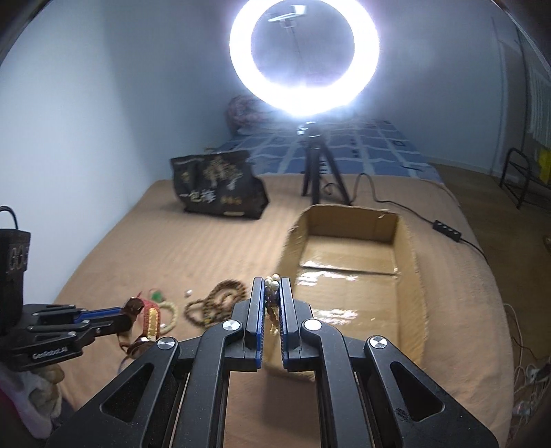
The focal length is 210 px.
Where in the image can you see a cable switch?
(447, 231)

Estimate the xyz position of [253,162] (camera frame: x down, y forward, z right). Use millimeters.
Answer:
(-248, 758, -66)

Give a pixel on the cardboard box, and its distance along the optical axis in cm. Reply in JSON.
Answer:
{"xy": [409, 275], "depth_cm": 23.0}

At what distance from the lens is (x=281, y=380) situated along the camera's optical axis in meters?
0.200

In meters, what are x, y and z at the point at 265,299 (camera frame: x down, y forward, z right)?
(0.036, 0.106, -0.003)

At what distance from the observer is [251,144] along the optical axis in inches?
38.11

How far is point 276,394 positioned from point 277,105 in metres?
0.438

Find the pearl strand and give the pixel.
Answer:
[272,286]

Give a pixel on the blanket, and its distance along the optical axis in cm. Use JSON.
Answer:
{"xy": [172, 248], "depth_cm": 42.2}

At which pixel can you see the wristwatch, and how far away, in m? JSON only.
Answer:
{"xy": [149, 320], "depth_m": 0.142}

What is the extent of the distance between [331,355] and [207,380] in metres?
0.040

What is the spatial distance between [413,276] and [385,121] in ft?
4.561

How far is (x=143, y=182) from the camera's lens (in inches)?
26.10

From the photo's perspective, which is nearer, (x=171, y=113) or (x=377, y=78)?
(x=171, y=113)

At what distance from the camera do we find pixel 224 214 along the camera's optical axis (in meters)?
0.490

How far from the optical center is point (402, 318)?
21.7cm

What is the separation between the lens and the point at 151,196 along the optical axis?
65.1 centimetres

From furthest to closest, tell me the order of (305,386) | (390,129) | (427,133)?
(427,133), (390,129), (305,386)

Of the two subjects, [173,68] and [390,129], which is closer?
[173,68]

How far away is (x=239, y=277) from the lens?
338 mm

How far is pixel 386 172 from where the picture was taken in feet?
1.869

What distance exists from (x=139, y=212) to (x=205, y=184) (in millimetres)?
292
